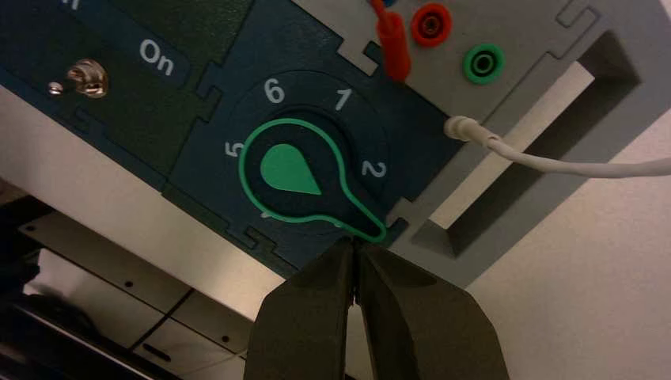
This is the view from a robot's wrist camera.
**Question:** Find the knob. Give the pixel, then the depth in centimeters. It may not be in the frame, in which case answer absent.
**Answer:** (294, 174), 12.7 cm

